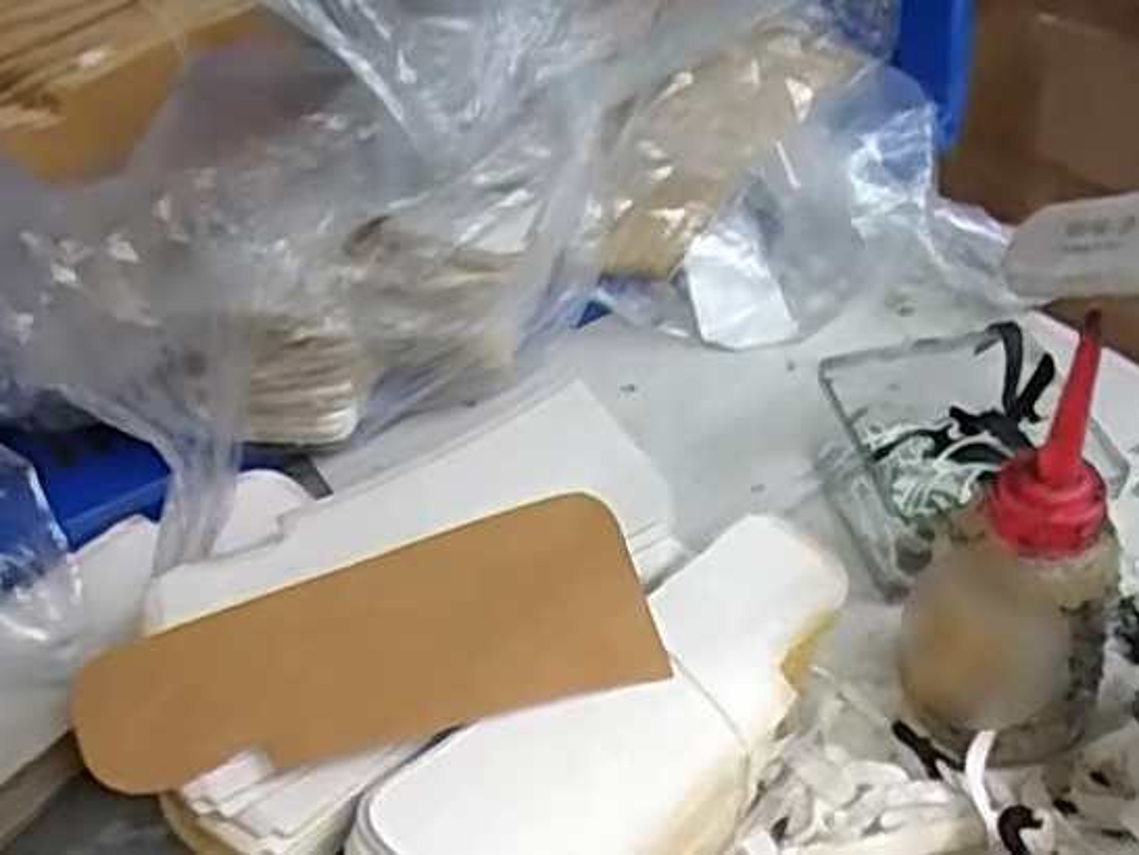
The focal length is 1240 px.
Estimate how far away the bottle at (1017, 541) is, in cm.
40.5
